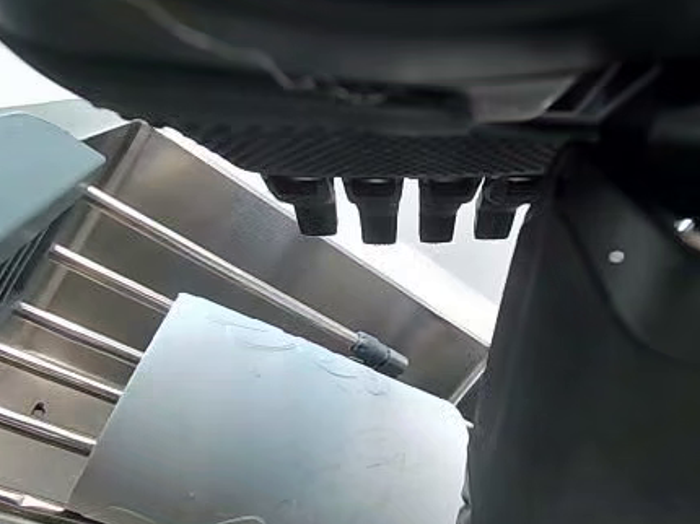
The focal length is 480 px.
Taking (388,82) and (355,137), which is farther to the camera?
(355,137)

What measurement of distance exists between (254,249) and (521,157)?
0.30 metres

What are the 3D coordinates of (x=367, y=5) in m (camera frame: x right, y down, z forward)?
(0.002, -0.022, 0.043)

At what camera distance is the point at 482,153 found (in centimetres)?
6.8

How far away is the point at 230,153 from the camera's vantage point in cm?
8.3

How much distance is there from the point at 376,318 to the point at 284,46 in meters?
0.36

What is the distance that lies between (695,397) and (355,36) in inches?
1.83

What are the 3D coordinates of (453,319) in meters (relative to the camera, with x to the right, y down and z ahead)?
(0.094, 0.053, 0.430)

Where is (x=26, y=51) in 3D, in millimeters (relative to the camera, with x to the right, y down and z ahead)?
(-31, -21, 53)

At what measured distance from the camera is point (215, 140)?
0.08 m

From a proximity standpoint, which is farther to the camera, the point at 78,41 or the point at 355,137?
the point at 355,137

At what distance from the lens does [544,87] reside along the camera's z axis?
0.05 metres

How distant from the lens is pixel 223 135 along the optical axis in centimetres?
7.6

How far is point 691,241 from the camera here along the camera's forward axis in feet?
0.13

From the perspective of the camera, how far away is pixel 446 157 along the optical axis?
72 mm

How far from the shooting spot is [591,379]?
0.157 feet

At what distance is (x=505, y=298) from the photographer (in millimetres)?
63

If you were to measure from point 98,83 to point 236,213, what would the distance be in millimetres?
300

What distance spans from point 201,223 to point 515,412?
313mm

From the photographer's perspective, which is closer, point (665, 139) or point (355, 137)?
point (665, 139)
